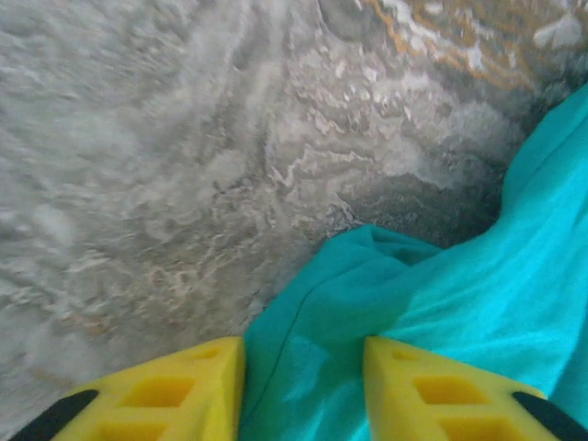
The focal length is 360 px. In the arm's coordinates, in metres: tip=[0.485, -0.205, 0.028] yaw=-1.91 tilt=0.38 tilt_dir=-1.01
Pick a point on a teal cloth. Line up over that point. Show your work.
Teal cloth: at (312, 312)
Where the gripper would land: (303, 356)
Gap right in the picture ≈ 0.000 m
Gap up in the picture ≈ 0.015 m
Picture right, in the arm's axes = (cos(yaw), sin(yaw)) = (cos(-1.91), sin(-1.91)) = (-0.333, -0.943)
Picture up, in the arm's axes = (-sin(yaw), cos(yaw)) = (0.943, -0.333)
Move = gap right * picture right + gap up * picture up = 0.000 * (-0.333, -0.943) + 0.015 * (0.943, -0.333) = (0.014, -0.005) m
Target = tip + move = (0.485, -0.205) + (0.014, -0.005) = (0.499, -0.210) m
Length of the move = sqrt(0.014^2 + (-0.005)^2) = 0.015 m
Lined up before moving (within 0.02 m)? 0.015 < 0.02, so yes
